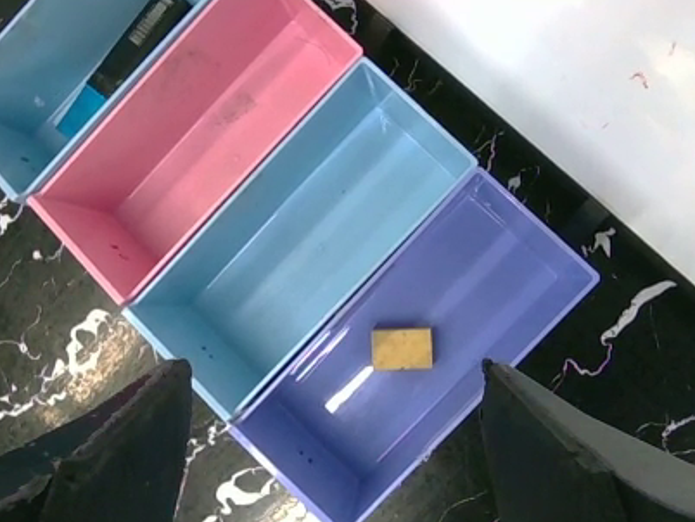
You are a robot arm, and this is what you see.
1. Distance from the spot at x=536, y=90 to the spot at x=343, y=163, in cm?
11.2 centimeters.
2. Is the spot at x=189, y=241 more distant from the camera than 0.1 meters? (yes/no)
Yes.
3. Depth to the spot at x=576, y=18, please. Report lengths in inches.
12.0 inches.
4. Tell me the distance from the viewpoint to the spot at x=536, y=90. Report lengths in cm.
33.3 centimeters.
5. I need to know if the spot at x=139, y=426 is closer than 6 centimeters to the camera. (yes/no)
No.
